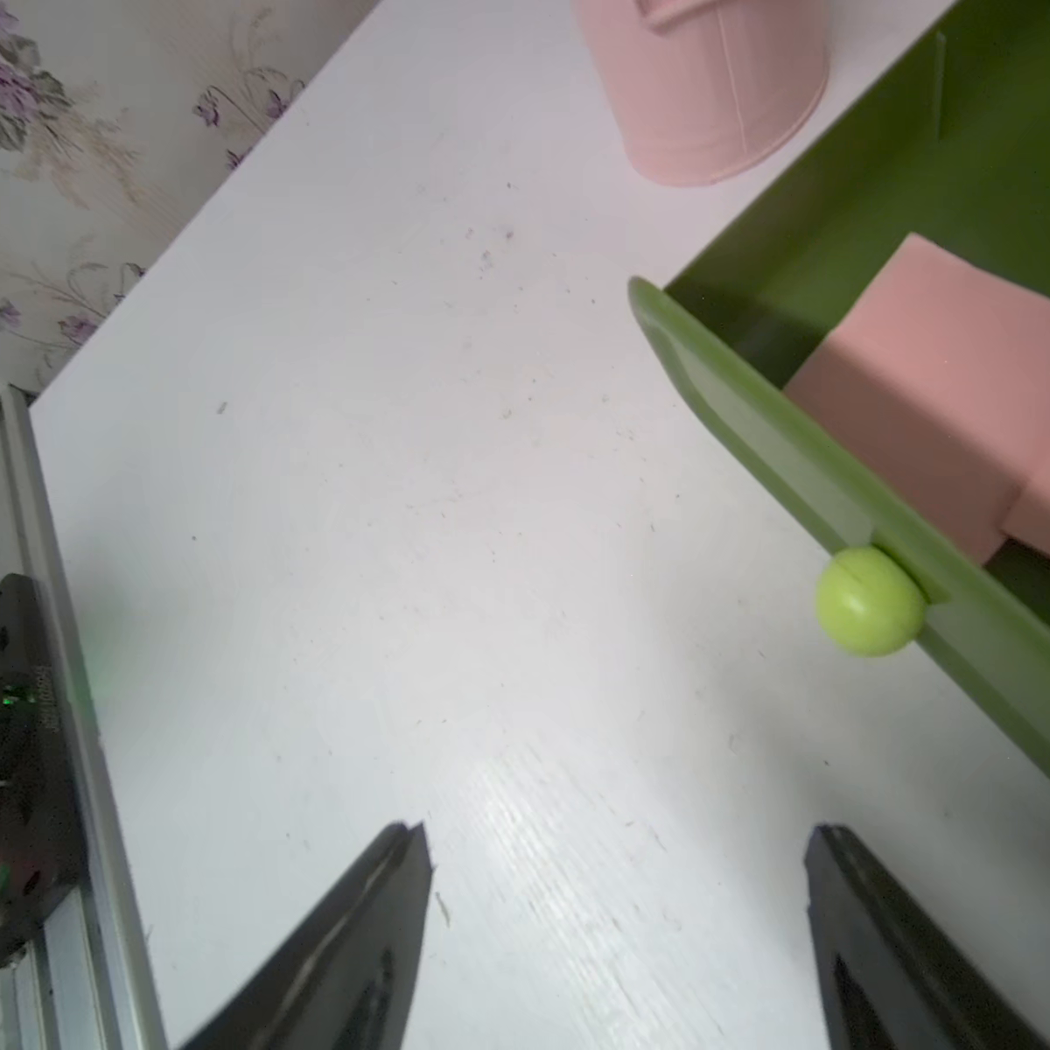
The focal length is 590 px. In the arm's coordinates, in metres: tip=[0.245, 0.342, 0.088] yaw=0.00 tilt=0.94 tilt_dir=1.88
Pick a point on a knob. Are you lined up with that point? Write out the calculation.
Knob: pixel (867, 598)
Where the gripper would land if lowered straight down: (720, 833)
Offset right in the picture: about 0.046 m
Offset up in the picture: about 0.046 m
Picture right, in the arm's axes = (cos(yaw), sin(yaw)) = (cos(0.00), sin(0.00)) = (1.000, 0.000)
Picture up, in the arm's axes = (-sin(yaw), cos(yaw)) = (0.000, 1.000)
Move = offset right * picture right + offset up * picture up = 0.046 * (1.000, 0.000) + 0.046 * (0.000, 1.000) = (0.046, 0.046) m
Target = tip + move = (0.245, 0.342) + (0.046, 0.046) = (0.291, 0.388) m
Distance to move = sqrt(0.046^2 + 0.046^2) = 0.065 m
Lined up (within 0.02 m)? 0.065 >= 0.02, so no
